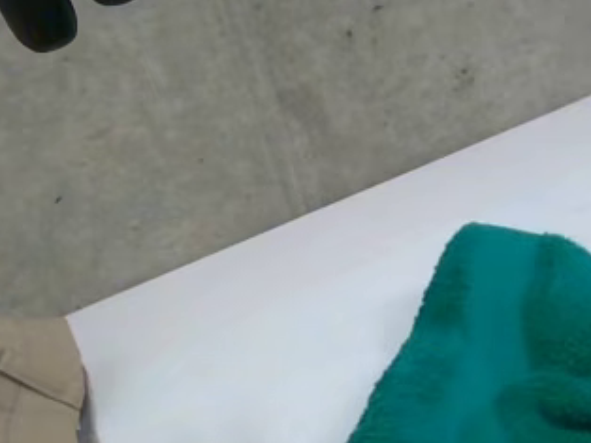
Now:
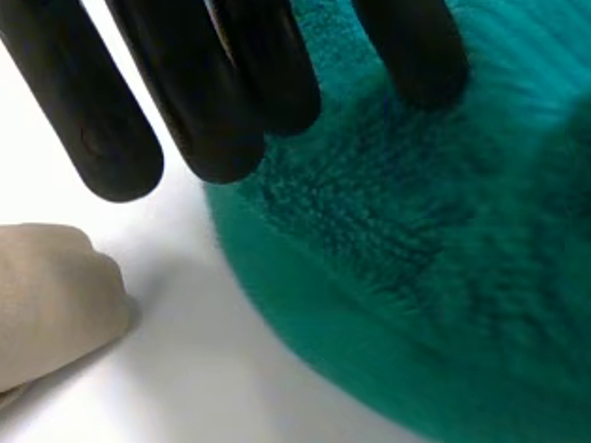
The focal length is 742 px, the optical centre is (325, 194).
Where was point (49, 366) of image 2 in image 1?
out of view
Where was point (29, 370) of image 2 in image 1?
out of view
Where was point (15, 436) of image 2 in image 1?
out of view
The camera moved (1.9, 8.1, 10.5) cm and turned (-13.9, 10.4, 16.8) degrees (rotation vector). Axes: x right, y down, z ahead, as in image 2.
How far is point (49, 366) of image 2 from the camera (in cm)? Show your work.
Same point in image 1: out of view, so can't triangulate
Estimated depth ≈ 15.3 cm
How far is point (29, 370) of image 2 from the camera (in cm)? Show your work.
Same point in image 1: out of view, so can't triangulate
Estimated depth ≈ 15.1 cm
